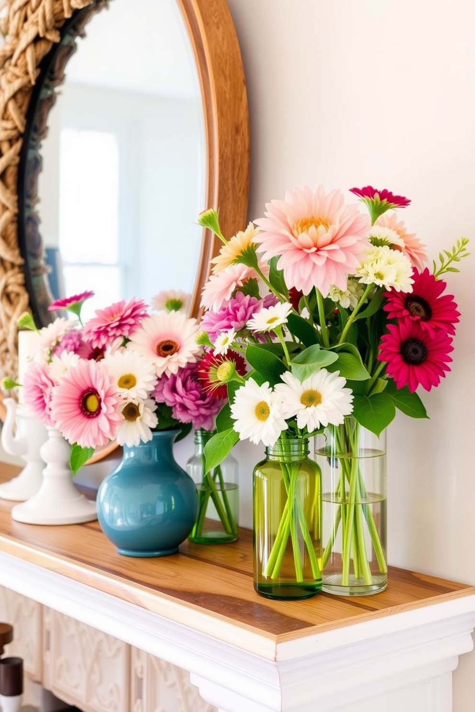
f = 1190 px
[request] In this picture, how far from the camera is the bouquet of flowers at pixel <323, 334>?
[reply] Approx. 1.27 m.
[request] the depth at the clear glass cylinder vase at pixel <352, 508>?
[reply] Approx. 1.28 m.
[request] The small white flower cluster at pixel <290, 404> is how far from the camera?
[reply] Approx. 1.22 m.
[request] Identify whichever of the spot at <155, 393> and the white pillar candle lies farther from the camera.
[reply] The white pillar candle.
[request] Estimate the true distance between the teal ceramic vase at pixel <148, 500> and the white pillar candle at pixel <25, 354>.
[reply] Approx. 0.45 m.
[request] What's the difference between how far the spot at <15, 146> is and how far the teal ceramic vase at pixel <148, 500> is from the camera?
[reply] Approx. 0.56 m.
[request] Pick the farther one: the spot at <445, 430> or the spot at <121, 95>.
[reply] The spot at <121, 95>.
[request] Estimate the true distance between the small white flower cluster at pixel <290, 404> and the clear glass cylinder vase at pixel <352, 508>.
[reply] Approx. 0.15 m.
